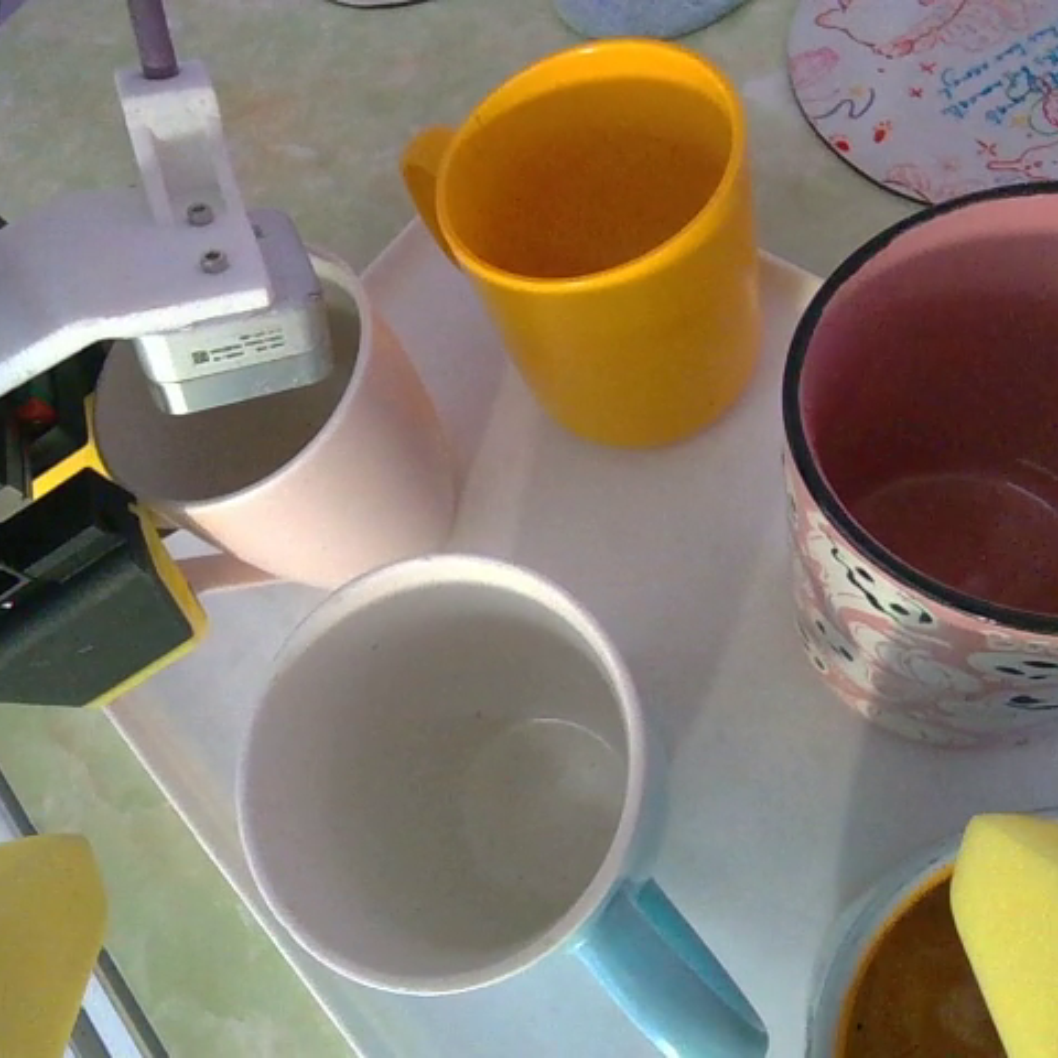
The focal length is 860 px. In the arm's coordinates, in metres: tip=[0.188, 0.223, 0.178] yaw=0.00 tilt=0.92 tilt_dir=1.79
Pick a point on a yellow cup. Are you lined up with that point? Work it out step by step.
Yellow cup: at (605, 221)
Where the gripper would land if lowered straight down: (641, 898)
Error right in the image ≈ -0.001 m
Error up in the image ≈ 0.211 m
Image right, in the arm's axes = (cos(yaw), sin(yaw)) = (cos(0.00), sin(0.00)) = (1.000, 0.000)
Image up, in the arm's axes = (-sin(yaw), cos(yaw)) = (0.000, 1.000)
Move = error right × image right + error up × image up = -0.001 × (1.000, 0.000) + 0.211 × (0.000, 1.000) = (-0.001, 0.211) m
Goal = tip + move = (0.188, 0.223) + (-0.001, 0.211) = (0.187, 0.434) m
Length of the move = √((-0.001)² + 0.211²) = 0.211 m
Lined up (within 0.02 m)? 0.211 ≥ 0.02, so no
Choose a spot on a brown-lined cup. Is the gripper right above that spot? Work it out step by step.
Brown-lined cup: at (913, 995)
Where the gripper would land if lowered straight down: (641, 898)
Error right in the image ≈ 0.050 m
Error up in the image ≈ -0.020 m
Image right, in the arm's axes = (cos(yaw), sin(yaw)) = (cos(0.00), sin(0.00)) = (1.000, 0.000)
Image up, in the arm's axes = (-sin(yaw), cos(yaw)) = (0.000, 1.000)
Move = error right × image right + error up × image up = 0.050 × (1.000, 0.000) + (-0.020) × (0.000, 1.000) = (0.050, -0.020) m
Goal = tip + move = (0.188, 0.223) + (0.050, -0.020) = (0.238, 0.203) m
Length of the move = √(0.050² + (-0.020)²) = 0.054 m
Lined up (within 0.02 m)? 0.054 ≥ 0.02, so no
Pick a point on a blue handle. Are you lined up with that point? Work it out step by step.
Blue handle: at (675, 973)
Where the gripper would land if lowered straight down: (641, 898)
Error right in the image ≈ 0.005 m
Error up in the image ≈ -0.013 m
Image right, in the arm's axes = (cos(yaw), sin(yaw)) = (cos(0.00), sin(0.00)) = (1.000, 0.000)
Image up, in the arm's axes = (-sin(yaw), cos(yaw)) = (0.000, 1.000)
Move = error right × image right + error up × image up = 0.005 × (1.000, 0.000) + (-0.013) × (0.000, 1.000) = (0.005, -0.013) m
Goal = tip + move = (0.188, 0.223) + (0.005, -0.013) = (0.193, 0.210) m
Length of the move = √(0.005² + (-0.013)²) = 0.014 m
Lined up (within 0.02 m)? 0.014 < 0.02, so yes
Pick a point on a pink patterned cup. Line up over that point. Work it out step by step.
Pink patterned cup: at (1001, 463)
Where the gripper would land if lowered straight down: (641, 898)
Error right in the image ≈ 0.099 m
Error up in the image ≈ 0.110 m
Image right, in the arm's axes = (cos(yaw), sin(yaw)) = (cos(0.00), sin(0.00)) = (1.000, 0.000)
Image up, in the arm's axes = (-sin(yaw), cos(yaw)) = (0.000, 1.000)
Move = error right × image right + error up × image up = 0.099 × (1.000, 0.000) + 0.110 × (0.000, 1.000) = (0.099, 0.110) m
Goal = tip + move = (0.188, 0.223) + (0.099, 0.110) = (0.287, 0.333) m
Length of the move = √(0.099² + 0.110²) = 0.148 m
Lined up before moving (within 0.02 m)? 0.148 ≥ 0.02, so no
